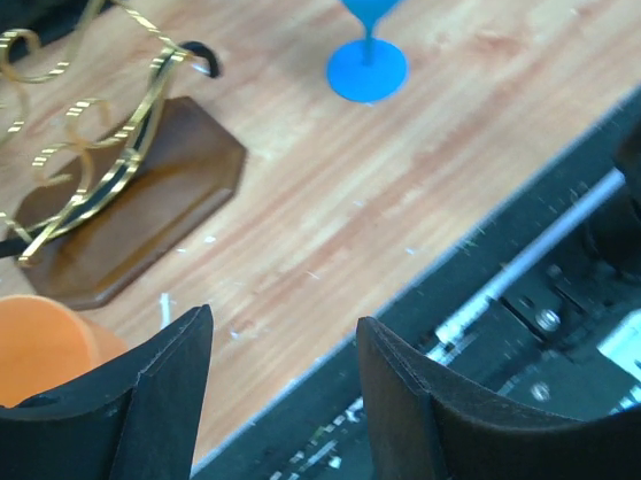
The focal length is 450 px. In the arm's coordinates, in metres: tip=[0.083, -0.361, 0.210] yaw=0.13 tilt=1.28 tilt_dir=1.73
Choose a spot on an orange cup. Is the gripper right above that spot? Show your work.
Orange cup: pixel (18, 346)
Where the gripper would land: (311, 400)
Gap right in the picture ≈ -0.134 m
Gap up in the picture ≈ 0.006 m
Picture right, in the arm's axes = (cos(yaw), sin(yaw)) = (cos(0.13), sin(0.13)) = (0.992, 0.130)
Picture up, in the arm's axes = (-sin(yaw), cos(yaw)) = (-0.130, 0.992)
Move = gap right × picture right + gap up × picture up = -0.134 × (0.992, 0.130) + 0.006 × (-0.130, 0.992) = (-0.134, -0.011) m
New position = tip + move = (0.083, -0.361) + (-0.134, -0.011) = (-0.051, -0.372) m
Length of the move = √((-0.134)² + (-0.011)²) = 0.134 m
Lined up (within 0.02 m)? 0.134 ≥ 0.02, so no
